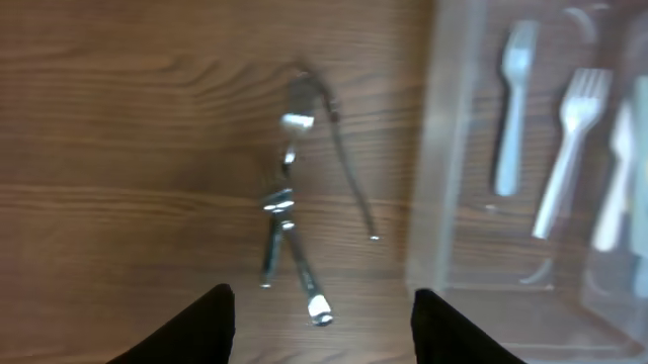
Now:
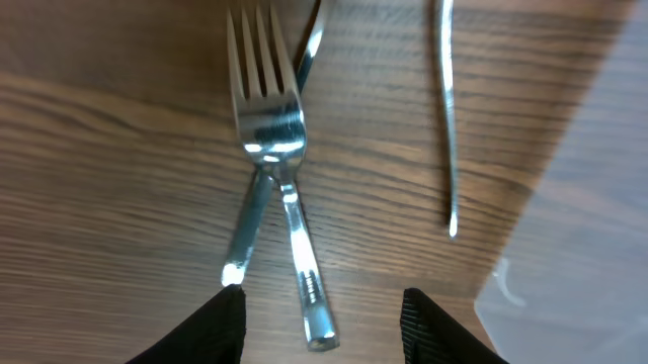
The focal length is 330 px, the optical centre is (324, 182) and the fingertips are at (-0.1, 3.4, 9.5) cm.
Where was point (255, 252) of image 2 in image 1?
[276, 263]
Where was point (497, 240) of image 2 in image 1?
[403, 239]
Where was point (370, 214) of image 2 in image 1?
[331, 234]
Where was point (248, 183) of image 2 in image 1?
[268, 226]
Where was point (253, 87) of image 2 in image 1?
[269, 180]
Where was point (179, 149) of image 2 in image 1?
[235, 213]
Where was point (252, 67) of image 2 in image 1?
[268, 172]
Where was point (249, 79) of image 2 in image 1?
[267, 177]
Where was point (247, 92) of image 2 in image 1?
[267, 182]
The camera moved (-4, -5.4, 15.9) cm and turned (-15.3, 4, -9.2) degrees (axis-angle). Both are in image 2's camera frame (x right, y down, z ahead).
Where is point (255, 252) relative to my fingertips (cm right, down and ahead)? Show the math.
Same point in image 1: (276, 263)
Lens distortion: small
Without the rotation = (276, 263) rotated by (15.3, -4, 9.2) degrees = (248, 164)
Parallax in y = 164 - 252 = -88 px
Pixels from centre = 164 - 182 = -18 px
Depth = (focal length · move down - pixels from centre · move ahead) / parallax = (330 · (-5.4) - (-18) · 15.9) / (-88) = (-1782 - (-286.2)) / (-88) = -1495.8 / (-88) = 17.0 cm
Right of the camera = (x - centre x) · depth / focal length = (255 - 324) · 17.0 / 330 = -3.6 cm
Down from the camera = (y - centre y) · depth / focal length = (252 - 182) · 17.0 / 330 = 3.6 cm
Offset = (right, down, depth) - fingertips = (-3.6, 3.6, 17.0) - (-0.1, 3.4, 9.5) = (-3.5, 0.2, 7.5) cm
Is that point where the fingertips would close? no
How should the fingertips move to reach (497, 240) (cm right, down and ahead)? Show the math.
Same point in image 1: (403, 239)
Lens distortion: small
Without the rotation = (403, 239) rotated by (15.3, -4, 9.2) degrees = (375, 160)
Parallax in x = 375 - 497 = -122 px
Pixels from centre = 375 - 324 = 51 px
Depth = (focal length · move right - pixels from centre · move ahead) / parallax = (330 · (-4) - 51 · 15.9) / (-122) = (-1320 - 810.9) / (-122) = -2130.9 / (-122) = 17.5 cm
Right of the camera = (x - centre x) · depth / focal length = (497 - 324) · 17.5 / 330 = 9.2 cm
Down from the camera = (y - centre y) · depth / focal length = (240 - 182) · 17.5 / 330 = 3.1 cm
Offset = (right, down, depth) - fingertips = (9.2, 3.1, 17.5) - (-0.1, 3.4, 9.5) = (9.3, -0.3, 8.0) cm
Is that point where the fingertips would close? no
